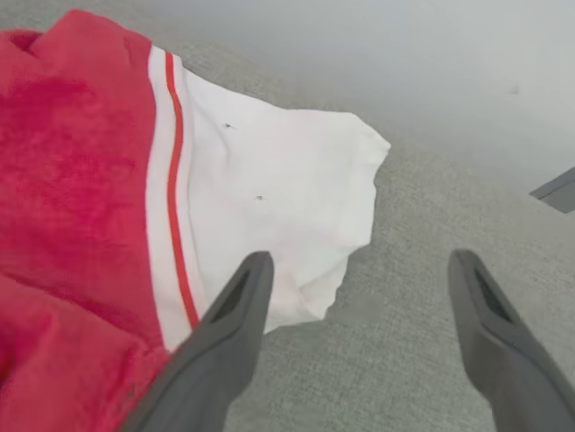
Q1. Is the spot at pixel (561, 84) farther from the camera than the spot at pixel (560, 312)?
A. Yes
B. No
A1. A

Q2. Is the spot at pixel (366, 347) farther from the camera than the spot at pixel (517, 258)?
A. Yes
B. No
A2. B

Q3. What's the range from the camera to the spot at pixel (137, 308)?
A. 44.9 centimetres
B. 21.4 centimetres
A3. B

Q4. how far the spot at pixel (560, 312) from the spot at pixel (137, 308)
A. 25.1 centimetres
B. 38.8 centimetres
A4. A

